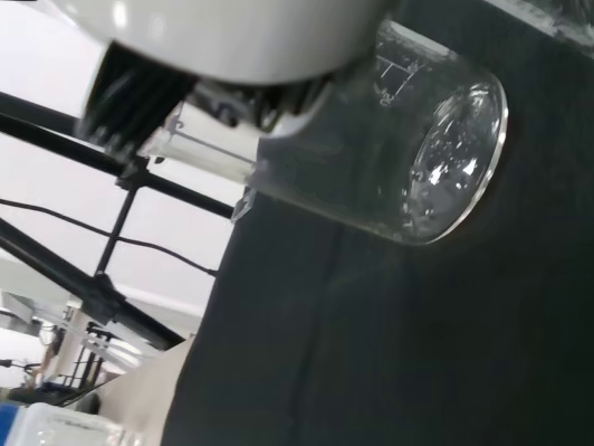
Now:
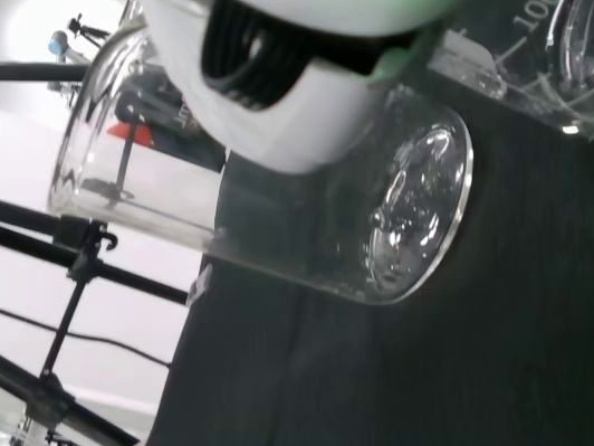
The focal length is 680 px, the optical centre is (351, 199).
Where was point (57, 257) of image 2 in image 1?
[105, 165]
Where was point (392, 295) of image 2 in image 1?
[427, 237]
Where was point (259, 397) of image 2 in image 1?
[299, 313]
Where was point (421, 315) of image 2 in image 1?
[450, 258]
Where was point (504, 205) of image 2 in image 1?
[531, 167]
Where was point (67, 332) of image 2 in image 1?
[119, 237]
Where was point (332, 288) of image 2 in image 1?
[371, 228]
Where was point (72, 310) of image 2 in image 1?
[123, 217]
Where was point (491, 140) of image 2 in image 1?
[526, 104]
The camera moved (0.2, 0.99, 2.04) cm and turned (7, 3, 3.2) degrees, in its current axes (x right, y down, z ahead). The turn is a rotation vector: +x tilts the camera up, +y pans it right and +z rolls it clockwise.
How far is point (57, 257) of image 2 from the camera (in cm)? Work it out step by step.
Match in image 1: (105, 165)
Lens distortion: small
With the camera's turn undone = (105, 165) rotated by (-7, -3, -3.2) degrees = (64, 263)
Parallax in x = 64 - 57 = 7 px, too small to triangulate
Depth by eye ≈ 79.7 cm
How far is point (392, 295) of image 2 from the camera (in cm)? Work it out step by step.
Match in image 1: (427, 237)
Lens distortion: small
With the camera's turn undone = (427, 237) rotated by (-7, -3, -3.2) degrees = (396, 318)
Parallax in y = 318 - 295 = 23 px
Pixels from centre = 318 - 199 = 119 px
Depth = (focal length × move down - pixels from centre × move ahead) / parallax = (680 × 0.99 - 119 × 2.04) / 23 = (673.2 - 242.76) / 23 = 430.44 / 23 = 18.7 cm
